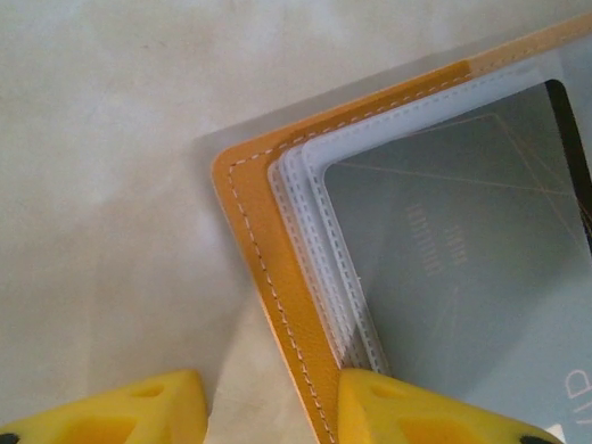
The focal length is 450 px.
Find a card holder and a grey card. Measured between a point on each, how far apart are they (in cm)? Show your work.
Card holder: at (438, 191), depth ≈ 9.2 cm
Grey card: at (459, 214), depth ≈ 9.3 cm
Gap in the image plane ≈ 0.7 cm
Depth gap = 9.3 - 9.2 = 0.1 cm
Total distance = √(gap in the image plane² + depth gap²) = √(0.7² + 0.1²) = 0.7 cm
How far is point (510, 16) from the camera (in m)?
0.102
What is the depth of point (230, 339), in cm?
9.4
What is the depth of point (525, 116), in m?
0.094
